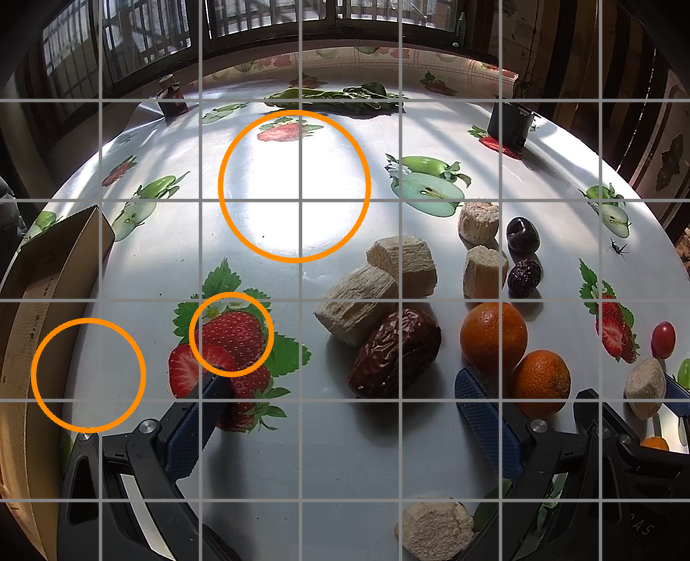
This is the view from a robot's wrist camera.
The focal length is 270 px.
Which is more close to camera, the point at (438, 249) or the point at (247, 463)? The point at (247, 463)
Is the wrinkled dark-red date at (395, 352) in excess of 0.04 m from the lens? Yes
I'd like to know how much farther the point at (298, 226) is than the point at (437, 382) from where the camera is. Around 0.053 m
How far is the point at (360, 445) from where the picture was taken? Around 0.096 m
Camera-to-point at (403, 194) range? Around 0.183 m
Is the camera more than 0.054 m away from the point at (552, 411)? Yes
